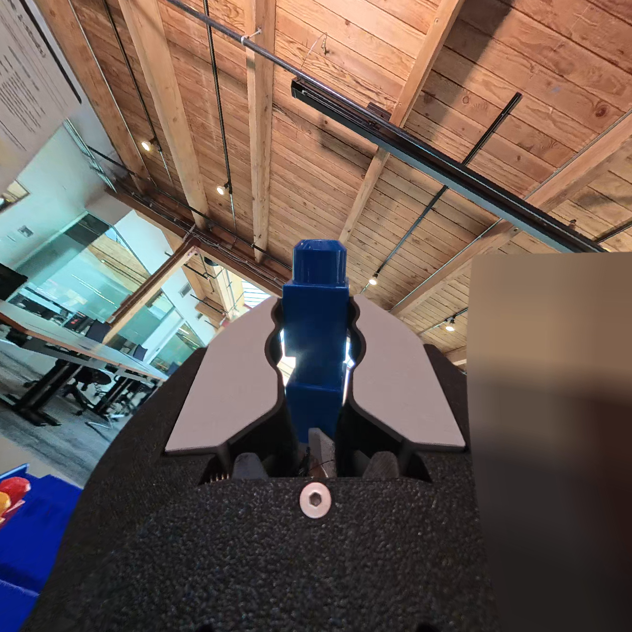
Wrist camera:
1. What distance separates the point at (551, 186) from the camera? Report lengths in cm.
About 188.9 centimeters
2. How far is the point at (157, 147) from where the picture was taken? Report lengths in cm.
About 400.2 centimeters
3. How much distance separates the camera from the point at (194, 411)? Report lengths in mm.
About 71 millimeters
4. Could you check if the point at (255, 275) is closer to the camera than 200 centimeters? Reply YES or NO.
NO
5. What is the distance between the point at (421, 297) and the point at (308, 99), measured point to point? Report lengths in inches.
About 94.5 inches
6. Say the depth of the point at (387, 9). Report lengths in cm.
About 169.6 centimeters
